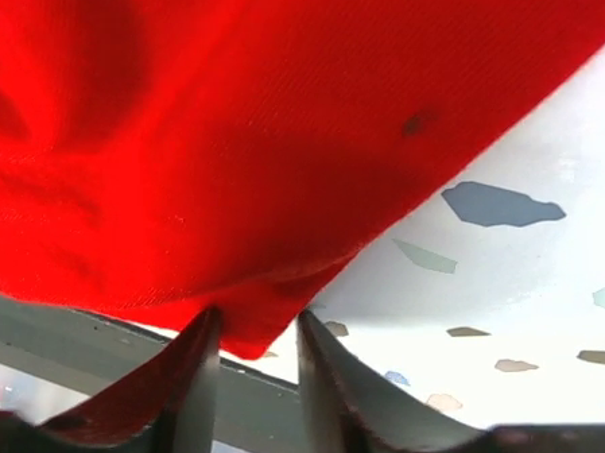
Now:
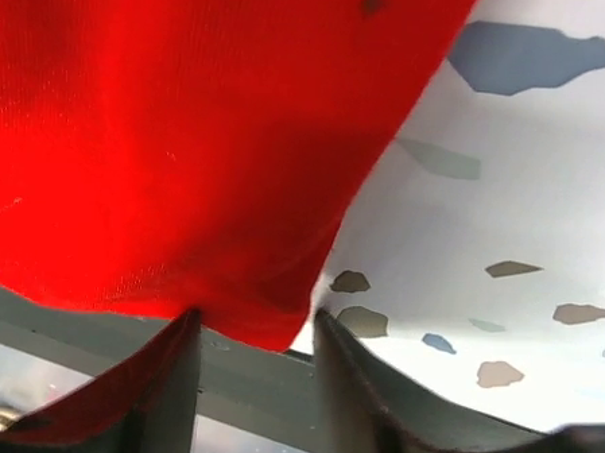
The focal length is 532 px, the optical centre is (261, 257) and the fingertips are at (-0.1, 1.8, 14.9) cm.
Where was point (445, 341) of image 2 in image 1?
[402, 377]
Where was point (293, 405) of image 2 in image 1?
[251, 414]
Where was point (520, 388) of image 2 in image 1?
[459, 413]
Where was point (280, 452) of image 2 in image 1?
out of view
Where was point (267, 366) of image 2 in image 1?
[231, 380]
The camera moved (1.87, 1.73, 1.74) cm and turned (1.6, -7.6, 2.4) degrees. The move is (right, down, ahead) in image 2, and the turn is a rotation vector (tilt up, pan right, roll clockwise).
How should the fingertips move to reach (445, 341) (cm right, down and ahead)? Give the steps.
In image 1: (402, 377)
Lens distortion: small
Without the rotation = (402, 377) rotated by (-1.6, 7.6, -2.4) degrees = (488, 391)
Parallax in y = 391 − 341 = 50 px
Pixels from centre = 391 − 257 = 134 px
Depth = (focal length × move down − pixels from centre × move ahead) / parallax = (532 × 1.73 − 134 × 1.74) / 50 = (920.36 − 233.16) / 50 = 687.2 / 50 = 13.7 cm
Right of the camera = (x − centre x) × depth / focal length = (445 − 261) × 13.7 / 532 = 4.7 cm
Down from the camera = (y − centre y) × depth / focal length = (341 − 257) × 13.7 / 532 = 2.2 cm
Offset = (right, down, depth) − fingertips = (4.7, 2.2, 13.7) − (-0.1, 1.8, 14.9) = (4.8, 0.4, -1.2) cm
Between the fingers? maybe
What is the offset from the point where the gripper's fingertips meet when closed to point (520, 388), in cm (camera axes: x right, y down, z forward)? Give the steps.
In image 1: (459, 413)
Lens distortion: small
Without the rotation = (459, 413) rotated by (-1.6, 7.6, -2.4) degrees = (554, 429)
Parallax in y = 429 − 388 = 41 px
Pixels from centre = 429 − 257 = 172 px
Depth = (focal length × move down − pixels from centre × move ahead) / parallax = (532 × 1.73 − 172 × 1.74) / 41 = (920.36 − 299.28) / 41 = 621.08 / 41 = 15.1 cm
Right of the camera = (x − centre x) × depth / focal length = (520 − 261) × 15.1 / 532 = 7.4 cm
Down from the camera = (y − centre y) × depth / focal length = (388 − 257) × 15.1 / 532 = 3.7 cm
Offset = (right, down, depth) − fingertips = (7.4, 3.7, 15.1) − (-0.1, 1.8, 14.9) = (7.5, 1.9, 0.2) cm
Between the fingers? no
